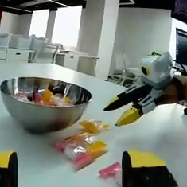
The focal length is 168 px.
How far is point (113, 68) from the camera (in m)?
5.035
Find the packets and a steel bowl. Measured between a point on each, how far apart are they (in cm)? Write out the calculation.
Packets: at (80, 150), depth ≈ 26.9 cm
Steel bowl: at (42, 118), depth ≈ 27.9 cm
Offset in the image plane ≈ 8.6 cm
Depth offset = 27.9 - 26.9 = 1.0 cm
Straight-line distance = √(offset in the image plane² + depth offset²) = √(8.6² + 1.0²) = 8.7 cm
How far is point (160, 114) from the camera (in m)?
0.550
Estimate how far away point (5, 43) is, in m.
2.431
